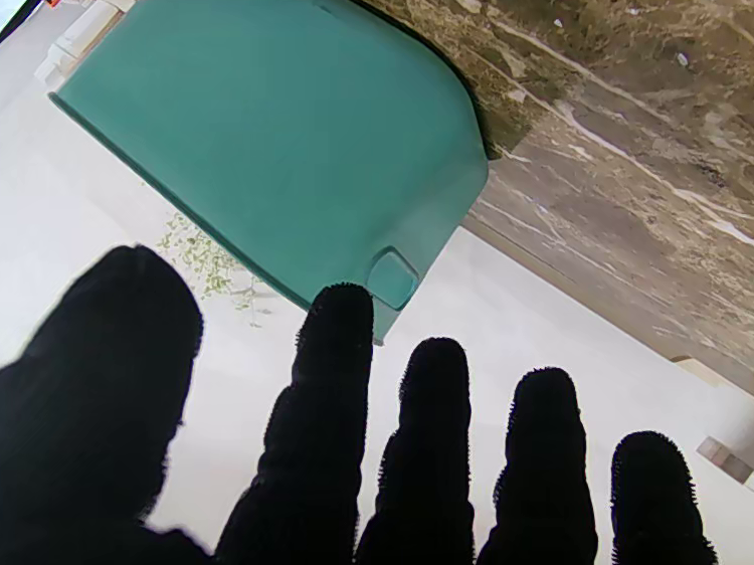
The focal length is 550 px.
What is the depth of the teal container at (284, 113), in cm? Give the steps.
Real size ~ 14.2 cm
Edge pixels: (206, 231), (380, 19)
Apparent size = sqrt((380 - 206)**2 + (231 - 19)**2) = 274 px
Distance = focal length * real size / apparent size = 550 * 14.2 / 274 = 28.5 cm
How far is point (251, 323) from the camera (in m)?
0.70
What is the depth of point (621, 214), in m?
0.31
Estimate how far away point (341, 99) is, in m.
0.28
